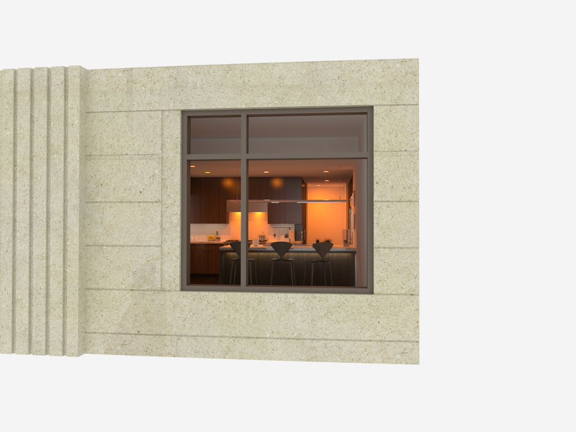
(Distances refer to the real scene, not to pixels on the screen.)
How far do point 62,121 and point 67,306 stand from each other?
88.4 inches

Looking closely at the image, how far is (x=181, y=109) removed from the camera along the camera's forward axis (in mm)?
6039

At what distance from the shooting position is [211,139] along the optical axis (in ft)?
31.0

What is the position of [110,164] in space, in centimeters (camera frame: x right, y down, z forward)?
(-218, -63, 614)

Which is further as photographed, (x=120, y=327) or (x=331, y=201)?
(x=331, y=201)

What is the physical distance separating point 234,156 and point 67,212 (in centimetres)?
213

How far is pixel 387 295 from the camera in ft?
18.9

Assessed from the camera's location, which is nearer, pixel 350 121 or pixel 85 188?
pixel 85 188

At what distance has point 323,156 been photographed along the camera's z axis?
592 cm

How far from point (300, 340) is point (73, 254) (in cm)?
291

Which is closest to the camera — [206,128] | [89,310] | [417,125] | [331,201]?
[417,125]

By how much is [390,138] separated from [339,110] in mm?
688

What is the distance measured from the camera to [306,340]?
5829mm

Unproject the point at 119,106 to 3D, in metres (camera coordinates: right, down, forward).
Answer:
(-2.07, -1.35, 6.13)

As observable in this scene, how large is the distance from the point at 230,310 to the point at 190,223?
743 centimetres

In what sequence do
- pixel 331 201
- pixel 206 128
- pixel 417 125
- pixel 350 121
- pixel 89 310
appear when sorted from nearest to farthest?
pixel 417 125 → pixel 89 310 → pixel 350 121 → pixel 206 128 → pixel 331 201

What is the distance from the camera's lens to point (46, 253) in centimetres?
609

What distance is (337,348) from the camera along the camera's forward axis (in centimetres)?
579

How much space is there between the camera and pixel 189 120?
6192mm

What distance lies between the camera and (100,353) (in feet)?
20.1

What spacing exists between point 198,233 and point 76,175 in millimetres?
7384

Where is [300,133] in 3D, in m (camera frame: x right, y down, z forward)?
(0.22, -1.47, 8.82)

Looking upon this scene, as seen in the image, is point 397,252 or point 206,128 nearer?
point 397,252
